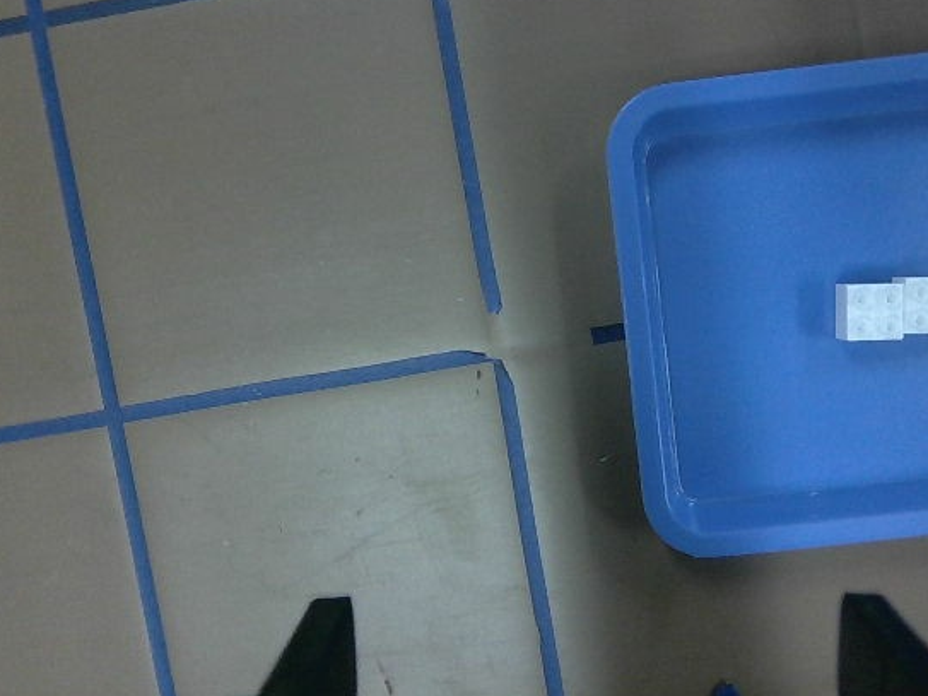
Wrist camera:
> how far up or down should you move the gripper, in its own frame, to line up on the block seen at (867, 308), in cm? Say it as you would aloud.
Up by three centimetres.
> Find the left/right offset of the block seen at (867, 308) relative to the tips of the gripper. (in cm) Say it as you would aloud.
Right by seventeen centimetres.
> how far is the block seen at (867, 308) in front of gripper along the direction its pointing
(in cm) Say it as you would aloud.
Thirty centimetres.
